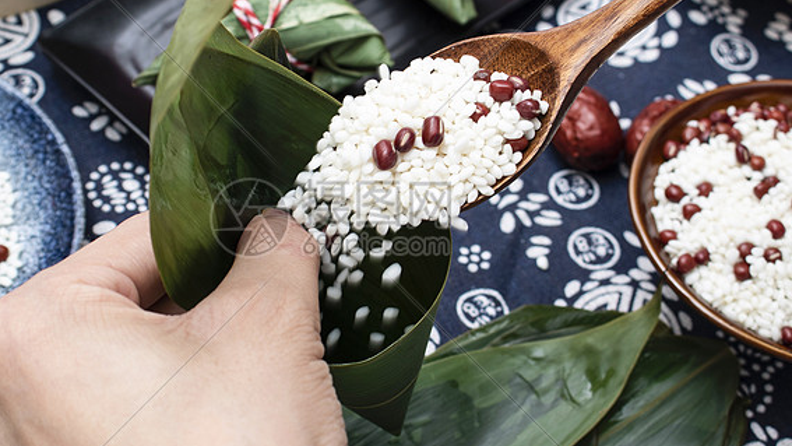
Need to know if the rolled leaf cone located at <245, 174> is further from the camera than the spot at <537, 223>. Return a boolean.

false

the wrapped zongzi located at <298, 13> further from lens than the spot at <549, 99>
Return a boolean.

true

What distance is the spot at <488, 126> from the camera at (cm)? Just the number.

32.7

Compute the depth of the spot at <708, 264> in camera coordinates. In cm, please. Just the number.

39.0

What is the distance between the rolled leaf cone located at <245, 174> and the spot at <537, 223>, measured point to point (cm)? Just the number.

14.7

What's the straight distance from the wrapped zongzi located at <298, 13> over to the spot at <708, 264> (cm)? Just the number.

17.1

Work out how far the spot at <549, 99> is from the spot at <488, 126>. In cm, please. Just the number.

3.1

